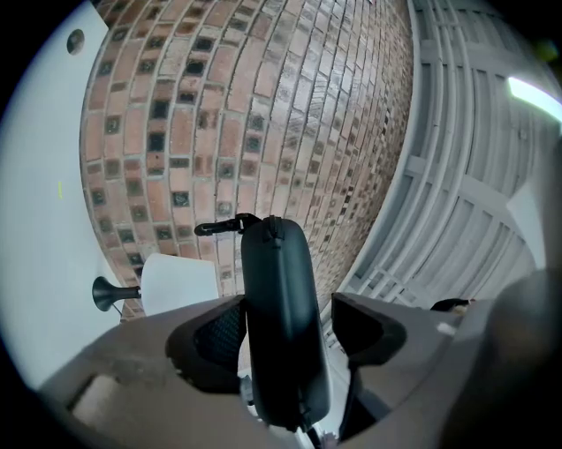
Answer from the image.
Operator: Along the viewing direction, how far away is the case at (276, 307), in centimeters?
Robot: 8 cm.
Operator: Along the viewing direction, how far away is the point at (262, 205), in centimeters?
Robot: 45 cm.
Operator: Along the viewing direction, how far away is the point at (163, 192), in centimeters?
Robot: 28 cm.
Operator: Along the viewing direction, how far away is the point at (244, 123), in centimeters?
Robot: 30 cm.
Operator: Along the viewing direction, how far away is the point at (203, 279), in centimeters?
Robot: 29 cm.
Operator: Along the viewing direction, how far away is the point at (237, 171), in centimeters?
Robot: 36 cm.
